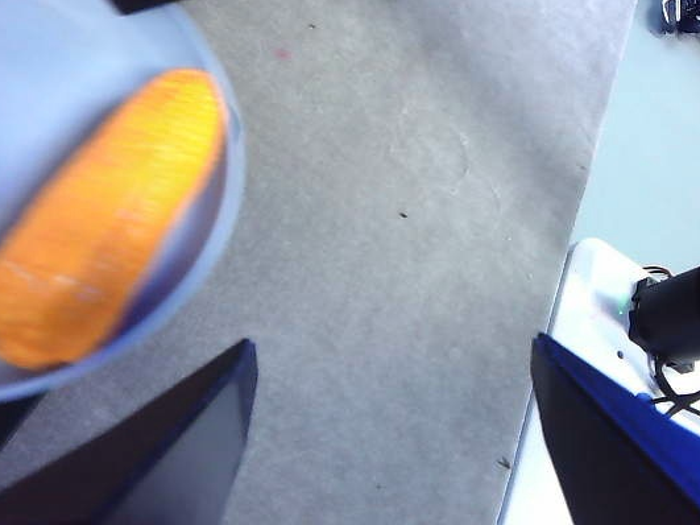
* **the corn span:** 15.8 centimetres
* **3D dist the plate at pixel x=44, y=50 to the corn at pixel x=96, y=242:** 11.7 centimetres
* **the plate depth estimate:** 29.9 centimetres
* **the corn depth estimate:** 24.8 centimetres
